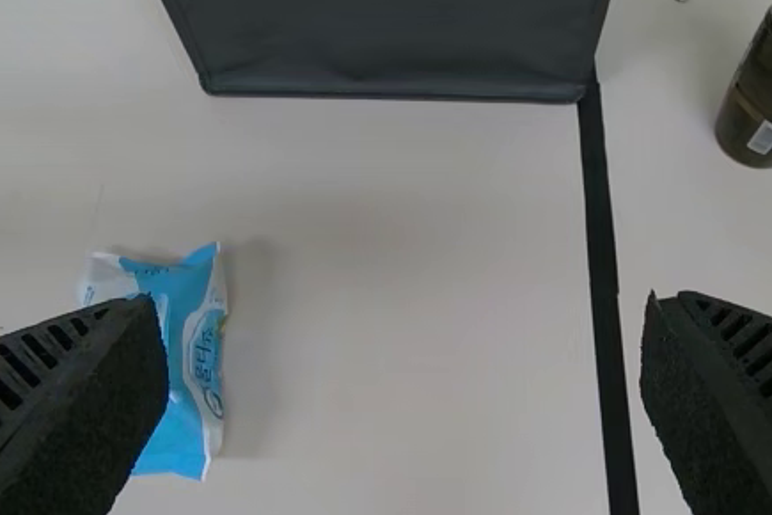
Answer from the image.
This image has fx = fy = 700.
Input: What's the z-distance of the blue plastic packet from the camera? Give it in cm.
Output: 41
